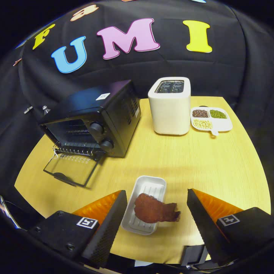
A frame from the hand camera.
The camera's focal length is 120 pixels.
Question: Need depth of the white ribbed tray near 145,190 from the camera.
Answer: 0.263 metres

Question: Taking 0.5 metres as the threshold, is the surface at 148,210 beyond it from the camera? Yes or no?
Answer: no

Question: Depth estimate for the white pop-up toaster near 170,108, please.
Answer: 0.330 metres

